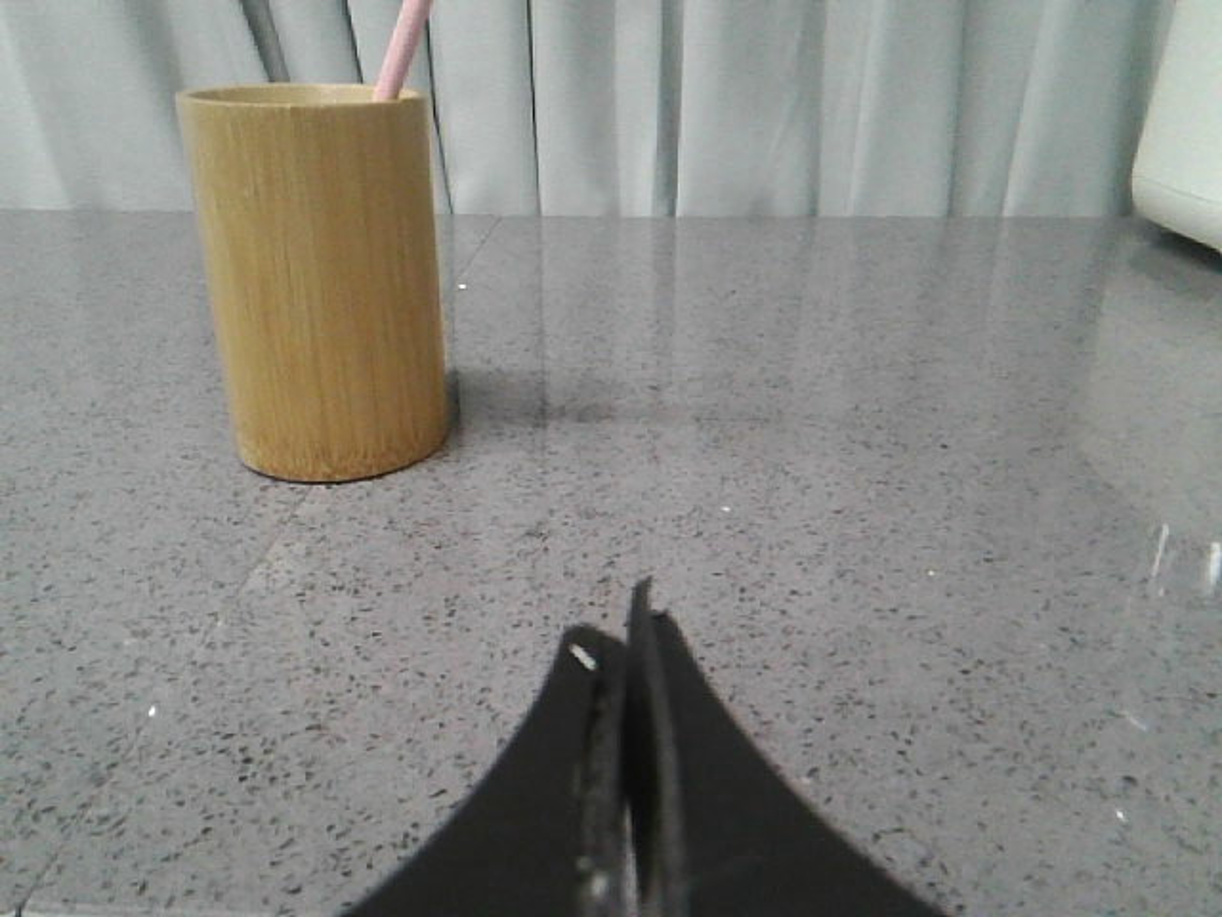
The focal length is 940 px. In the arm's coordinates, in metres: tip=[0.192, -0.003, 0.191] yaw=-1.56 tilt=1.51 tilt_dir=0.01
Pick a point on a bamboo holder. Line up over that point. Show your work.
Bamboo holder: pixel (327, 277)
Going straight down, the gripper lands: below the image
Error right in the image: about -0.096 m
Error up in the image: about 0.212 m
Image right, in the arm's axes = (cos(yaw), sin(yaw)) = (cos(-1.56), sin(-1.56)) = (0.011, -1.000)
Image up, in the arm's axes = (-sin(yaw), cos(yaw)) = (1.000, 0.011)
Move = error right * image right + error up * image up = -0.096 * (0.011, -1.000) + 0.212 * (1.000, 0.011) = (0.211, 0.098) m
Target = tip + move = (0.192, -0.003) + (0.211, 0.098) = (0.403, 0.095) m
Distance to move = sqrt(0.211^2 + 0.098^2) = 0.233 m
Lined up before moving (within 0.02 m)? 0.233 >= 0.02, so no
